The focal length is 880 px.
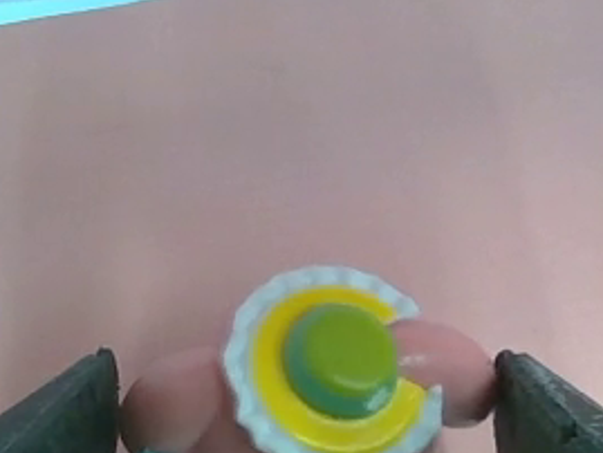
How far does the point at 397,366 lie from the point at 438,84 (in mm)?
123

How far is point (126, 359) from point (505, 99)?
11.5 centimetres

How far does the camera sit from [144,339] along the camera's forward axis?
0.191 m

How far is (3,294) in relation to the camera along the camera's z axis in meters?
0.199

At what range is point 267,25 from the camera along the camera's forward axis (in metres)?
0.246

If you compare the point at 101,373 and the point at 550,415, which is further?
the point at 101,373

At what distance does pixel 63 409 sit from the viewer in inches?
4.68

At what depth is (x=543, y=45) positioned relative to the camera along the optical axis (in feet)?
0.775

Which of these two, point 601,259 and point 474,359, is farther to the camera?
point 601,259

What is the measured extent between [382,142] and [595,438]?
128 millimetres

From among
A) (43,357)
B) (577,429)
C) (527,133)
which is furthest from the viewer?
(527,133)

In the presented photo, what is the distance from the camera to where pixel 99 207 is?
213 millimetres

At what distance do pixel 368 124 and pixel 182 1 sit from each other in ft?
0.232

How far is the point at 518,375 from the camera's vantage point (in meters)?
0.133

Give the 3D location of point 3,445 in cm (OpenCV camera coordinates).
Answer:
(-3.5, 2.6, 10.3)

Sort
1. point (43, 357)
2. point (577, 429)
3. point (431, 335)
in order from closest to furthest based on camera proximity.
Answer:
point (577, 429) < point (431, 335) < point (43, 357)

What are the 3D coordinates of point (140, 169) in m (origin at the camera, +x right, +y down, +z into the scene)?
(-0.040, -0.014, 0.219)

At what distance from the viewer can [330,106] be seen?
0.746 feet

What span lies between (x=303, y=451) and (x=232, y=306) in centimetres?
8.1

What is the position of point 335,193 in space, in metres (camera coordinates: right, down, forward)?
(0.008, -0.008, 0.211)

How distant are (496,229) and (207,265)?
6.7 centimetres

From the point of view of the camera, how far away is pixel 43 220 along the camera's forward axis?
0.211 meters

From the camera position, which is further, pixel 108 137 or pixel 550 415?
pixel 108 137
